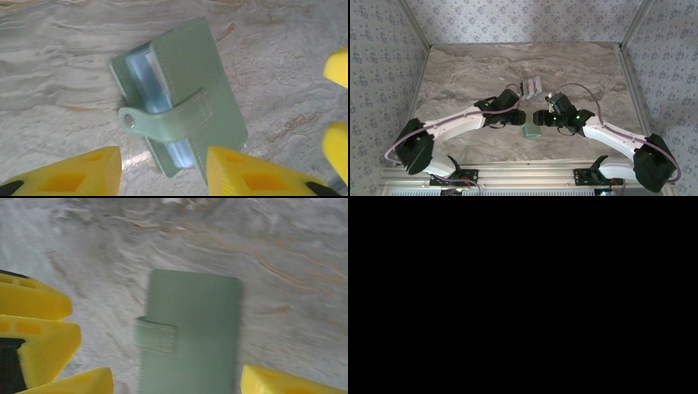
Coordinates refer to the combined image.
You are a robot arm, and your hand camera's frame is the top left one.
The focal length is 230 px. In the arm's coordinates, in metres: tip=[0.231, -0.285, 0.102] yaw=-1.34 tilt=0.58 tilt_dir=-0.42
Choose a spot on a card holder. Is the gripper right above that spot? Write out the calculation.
Card holder: pixel (196, 65)
Going straight down, the gripper lands at: (121, 119)
Offset right in the image ≈ 0.042 m
Offset up in the image ≈ 0.039 m
Image right, in the arm's axes = (cos(yaw), sin(yaw)) = (cos(-1.34), sin(-1.34)) = (0.229, -0.973)
Image up, in the arm's axes = (-sin(yaw), cos(yaw)) = (0.973, 0.229)
Move = offset right × image right + offset up × image up = 0.042 × (0.229, -0.973) + 0.039 × (0.973, 0.229) = (0.048, -0.032) m
New position = tip + move = (0.231, -0.285) + (0.048, -0.032) = (0.279, -0.317) m
Length of the move = √(0.048² + (-0.032)²) = 0.058 m
Lined up (within 0.02 m)? 0.058 ≥ 0.02, so no
